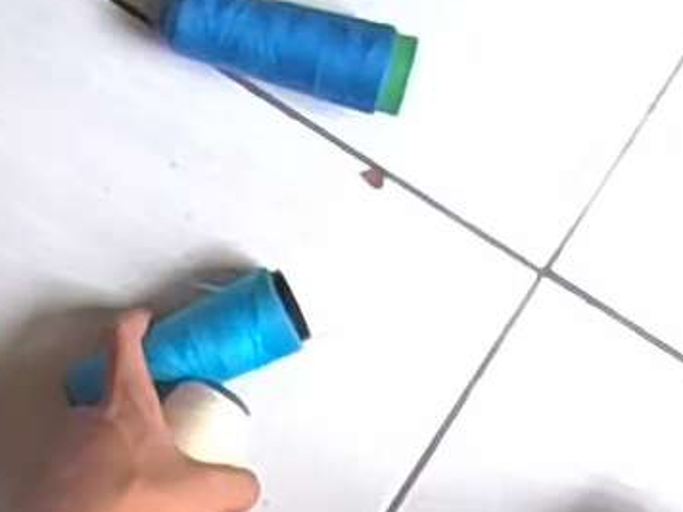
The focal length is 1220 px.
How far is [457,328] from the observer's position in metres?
0.609

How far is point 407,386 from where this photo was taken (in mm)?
611

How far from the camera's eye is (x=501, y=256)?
1.981 feet

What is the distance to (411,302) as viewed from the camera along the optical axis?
60.8cm

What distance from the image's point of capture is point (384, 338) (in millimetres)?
610

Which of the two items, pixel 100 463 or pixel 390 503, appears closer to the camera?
pixel 100 463

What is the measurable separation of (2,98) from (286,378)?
19.5cm

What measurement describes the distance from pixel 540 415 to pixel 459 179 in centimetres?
12.2

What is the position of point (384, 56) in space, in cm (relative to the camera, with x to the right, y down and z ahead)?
(2.0, -9.0, 55.2)

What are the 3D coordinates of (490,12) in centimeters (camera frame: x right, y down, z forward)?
(7.1, -11.6, 58.3)

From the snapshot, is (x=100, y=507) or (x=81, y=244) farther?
(x=81, y=244)

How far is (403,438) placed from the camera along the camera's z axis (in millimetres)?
613

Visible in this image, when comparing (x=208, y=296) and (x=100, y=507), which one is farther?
(x=208, y=296)

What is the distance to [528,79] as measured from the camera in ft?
1.923

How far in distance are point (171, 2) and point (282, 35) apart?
0.054 metres

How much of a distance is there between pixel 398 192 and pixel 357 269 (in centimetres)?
4.3

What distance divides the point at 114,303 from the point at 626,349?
0.820 feet

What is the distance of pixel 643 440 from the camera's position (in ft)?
1.997

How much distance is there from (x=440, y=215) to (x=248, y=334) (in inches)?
4.50

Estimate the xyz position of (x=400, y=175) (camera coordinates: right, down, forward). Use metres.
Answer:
(0.029, -0.039, 0.598)

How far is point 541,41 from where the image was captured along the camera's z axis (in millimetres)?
582
